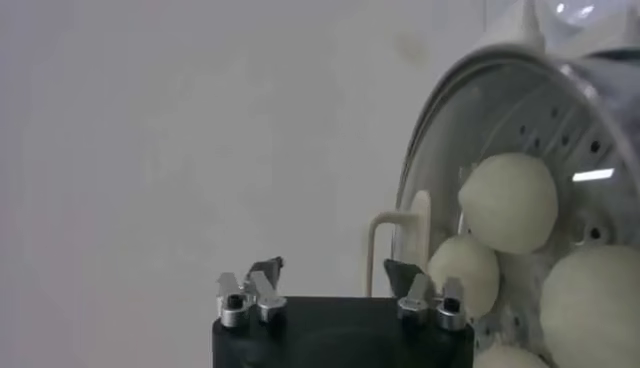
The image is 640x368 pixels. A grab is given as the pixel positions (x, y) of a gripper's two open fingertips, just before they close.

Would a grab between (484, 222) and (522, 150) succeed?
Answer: No

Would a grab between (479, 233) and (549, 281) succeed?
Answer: No

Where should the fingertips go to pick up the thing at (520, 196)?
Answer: [[496, 153], [515, 261]]

